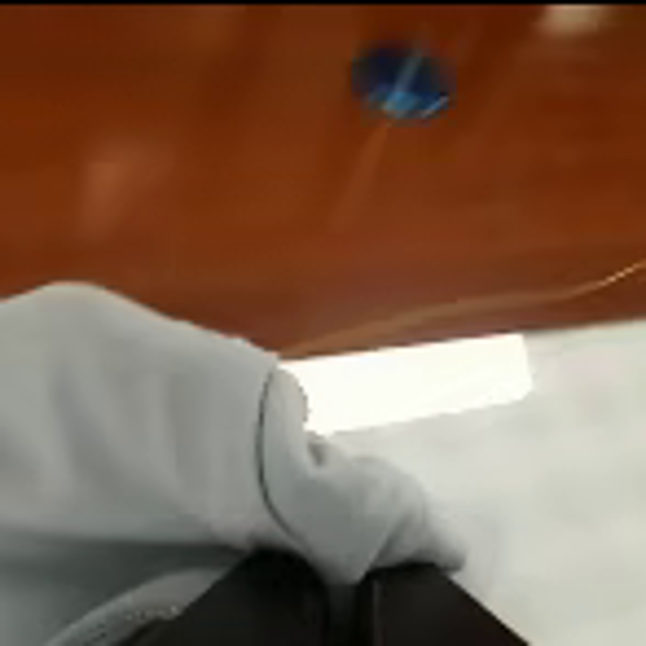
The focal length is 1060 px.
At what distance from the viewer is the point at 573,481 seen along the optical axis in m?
0.776

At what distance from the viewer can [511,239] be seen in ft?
3.005

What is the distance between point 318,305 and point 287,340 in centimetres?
4.7

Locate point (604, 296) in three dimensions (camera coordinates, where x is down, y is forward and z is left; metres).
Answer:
(-0.023, 0.911, -0.243)

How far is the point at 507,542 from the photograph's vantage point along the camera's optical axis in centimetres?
72.9

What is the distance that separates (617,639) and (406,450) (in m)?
0.194

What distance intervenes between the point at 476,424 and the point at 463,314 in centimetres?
10.3

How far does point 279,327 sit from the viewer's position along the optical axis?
2.568ft

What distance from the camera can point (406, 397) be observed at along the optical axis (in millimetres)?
782

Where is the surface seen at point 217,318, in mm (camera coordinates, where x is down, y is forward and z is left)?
(-3, 766, 76)

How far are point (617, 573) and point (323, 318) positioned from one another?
284mm

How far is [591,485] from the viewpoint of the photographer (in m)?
0.779

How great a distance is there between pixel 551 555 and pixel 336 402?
7.39 inches

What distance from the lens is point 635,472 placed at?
2.613 feet

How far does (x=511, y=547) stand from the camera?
2.388ft

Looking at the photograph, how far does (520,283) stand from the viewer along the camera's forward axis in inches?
34.94

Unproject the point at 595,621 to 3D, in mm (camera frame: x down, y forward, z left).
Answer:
(205, 708, -187)

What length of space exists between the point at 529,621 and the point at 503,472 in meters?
0.114
